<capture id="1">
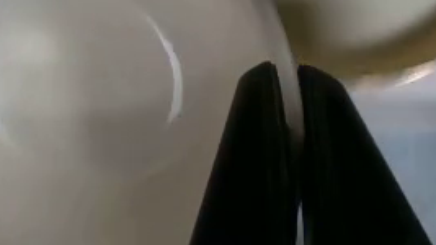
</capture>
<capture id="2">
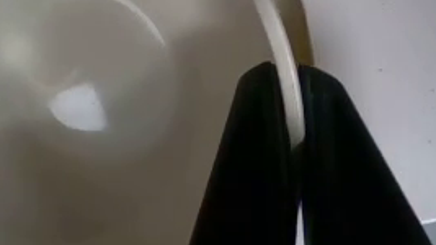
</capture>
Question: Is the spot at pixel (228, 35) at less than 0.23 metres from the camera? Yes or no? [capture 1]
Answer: yes

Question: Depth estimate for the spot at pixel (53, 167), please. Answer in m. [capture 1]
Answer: 0.199 metres.

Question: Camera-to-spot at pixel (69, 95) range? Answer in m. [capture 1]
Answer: The camera is 0.192 metres from the spot at pixel (69, 95).

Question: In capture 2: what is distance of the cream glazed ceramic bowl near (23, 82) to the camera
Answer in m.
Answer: About 0.192 metres from the camera.

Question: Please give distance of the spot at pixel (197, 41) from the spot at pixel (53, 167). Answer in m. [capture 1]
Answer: Straight line: 0.074 metres.

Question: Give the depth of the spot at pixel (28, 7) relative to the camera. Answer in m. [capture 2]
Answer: Looks like 0.185 metres.

